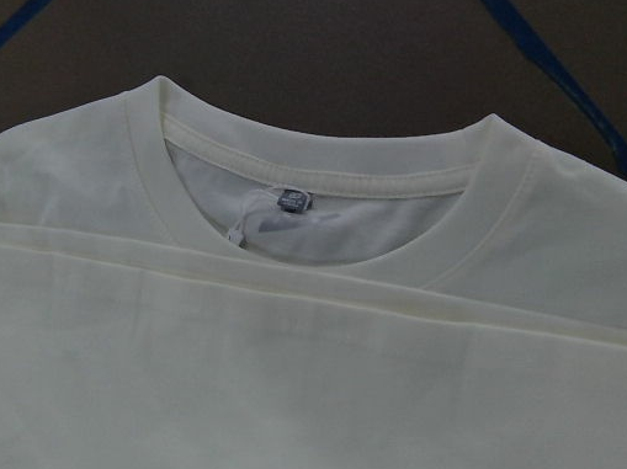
Input: distance from camera to point (234, 174)? No need to be exact.
Output: I'd estimate 11 inches.
Input: How far from the camera would you say point (15, 298) is? No need to be exact.
Output: Around 12 inches.
Input: Checking: how far is point (531, 387) from my camera right now? No need to be exact.
Output: Its depth is about 10 inches.
Input: the camera and point (569, 225) less than 20 inches apart?
Output: yes
Input: How much distance separates the camera from point (365, 448)? No need to be exact.
Output: Point (365, 448) sits about 10 inches away.
Input: Can you tell how far point (40, 129) is from the camera? No need to be exact.
Output: Its depth is about 12 inches.
Input: Report the point-to-point distance between point (40, 129) and point (531, 387). No need to be exact.
Output: It comes to 11 inches.
